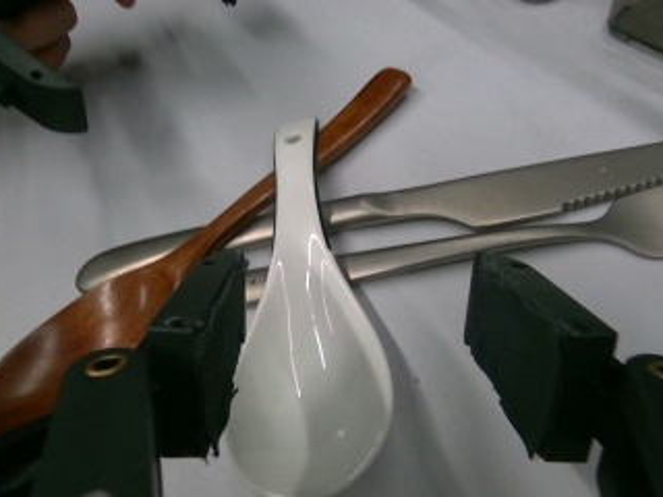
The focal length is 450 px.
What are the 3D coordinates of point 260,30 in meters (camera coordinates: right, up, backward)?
(-0.038, 0.116, -0.237)

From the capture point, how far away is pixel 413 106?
179 mm

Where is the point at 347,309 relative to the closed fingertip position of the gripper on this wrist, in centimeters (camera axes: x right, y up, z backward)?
(0.0, -1.0, -1.0)

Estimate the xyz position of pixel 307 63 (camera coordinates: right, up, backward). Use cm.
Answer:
(-1.1, 8.7, -21.0)

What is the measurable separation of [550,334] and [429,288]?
0.212 ft

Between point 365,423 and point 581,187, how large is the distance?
0.095 meters

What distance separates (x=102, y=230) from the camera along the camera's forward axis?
17.8 centimetres

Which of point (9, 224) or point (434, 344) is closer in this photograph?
point (434, 344)

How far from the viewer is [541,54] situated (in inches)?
7.04

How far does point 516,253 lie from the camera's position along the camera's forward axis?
135 millimetres

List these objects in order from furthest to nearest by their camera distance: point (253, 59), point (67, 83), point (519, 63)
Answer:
point (253, 59)
point (519, 63)
point (67, 83)

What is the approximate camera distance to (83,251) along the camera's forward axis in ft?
0.570

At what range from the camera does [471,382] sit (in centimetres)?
11.8

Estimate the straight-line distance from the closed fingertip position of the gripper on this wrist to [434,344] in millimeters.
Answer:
34

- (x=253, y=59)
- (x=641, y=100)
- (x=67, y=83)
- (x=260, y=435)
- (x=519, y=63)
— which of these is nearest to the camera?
(x=260, y=435)

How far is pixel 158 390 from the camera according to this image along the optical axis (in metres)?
0.065

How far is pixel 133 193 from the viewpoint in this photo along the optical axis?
0.610ft

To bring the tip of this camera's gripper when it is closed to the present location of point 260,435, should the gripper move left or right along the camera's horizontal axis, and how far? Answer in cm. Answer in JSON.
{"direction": "left", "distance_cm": 2.1}

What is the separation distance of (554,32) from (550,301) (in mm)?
154

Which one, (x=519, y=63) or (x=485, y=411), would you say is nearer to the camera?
(x=485, y=411)

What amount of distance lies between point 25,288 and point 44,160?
7.7 cm

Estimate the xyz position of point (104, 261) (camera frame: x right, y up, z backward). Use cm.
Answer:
(-8.2, -0.5, -15.8)

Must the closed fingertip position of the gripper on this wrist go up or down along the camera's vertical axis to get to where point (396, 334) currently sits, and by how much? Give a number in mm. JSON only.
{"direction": "down", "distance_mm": 18}

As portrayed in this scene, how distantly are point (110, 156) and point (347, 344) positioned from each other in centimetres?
15.2

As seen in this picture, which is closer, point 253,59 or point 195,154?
point 195,154

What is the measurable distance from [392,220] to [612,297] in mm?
63

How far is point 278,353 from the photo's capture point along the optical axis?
4.79 inches
